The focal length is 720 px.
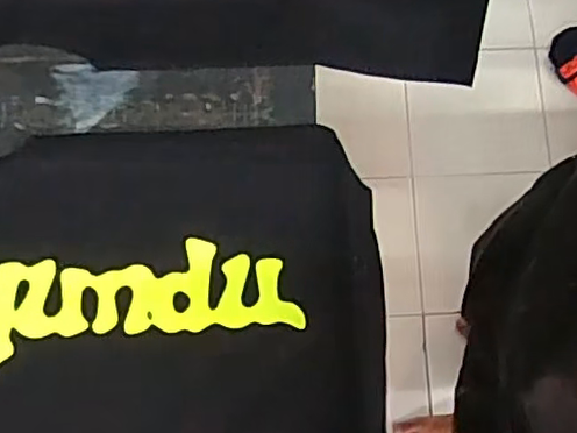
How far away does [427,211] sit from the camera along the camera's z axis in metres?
1.527

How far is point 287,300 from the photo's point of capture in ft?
2.002

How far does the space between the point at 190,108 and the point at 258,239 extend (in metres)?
0.149

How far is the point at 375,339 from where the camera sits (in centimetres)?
61.4

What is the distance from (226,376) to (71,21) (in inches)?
15.40

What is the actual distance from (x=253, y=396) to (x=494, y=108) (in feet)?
4.119

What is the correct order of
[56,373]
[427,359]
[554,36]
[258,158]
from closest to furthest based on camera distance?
1. [56,373]
2. [258,158]
3. [427,359]
4. [554,36]

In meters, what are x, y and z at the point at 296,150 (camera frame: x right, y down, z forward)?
(0.008, -0.059, 0.662)

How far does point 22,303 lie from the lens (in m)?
0.616

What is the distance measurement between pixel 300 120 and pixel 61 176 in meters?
0.219

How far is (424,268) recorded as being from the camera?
1.506m

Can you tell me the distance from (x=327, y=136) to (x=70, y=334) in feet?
0.937

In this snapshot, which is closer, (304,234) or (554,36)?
(304,234)

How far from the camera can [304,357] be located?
60.3 centimetres

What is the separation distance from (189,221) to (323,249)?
12.0 cm

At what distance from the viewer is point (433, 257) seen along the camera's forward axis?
1508mm

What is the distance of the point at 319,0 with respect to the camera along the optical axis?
0.742m

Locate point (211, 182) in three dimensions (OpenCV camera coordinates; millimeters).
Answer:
(-67, -30, 644)

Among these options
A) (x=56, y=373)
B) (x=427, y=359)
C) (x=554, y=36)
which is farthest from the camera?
(x=554, y=36)

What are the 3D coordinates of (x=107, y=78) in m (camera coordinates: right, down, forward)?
(-0.168, -0.128, 0.695)

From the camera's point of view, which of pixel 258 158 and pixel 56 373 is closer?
pixel 56 373

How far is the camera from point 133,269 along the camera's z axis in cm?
62.4

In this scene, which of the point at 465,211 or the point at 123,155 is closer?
the point at 123,155
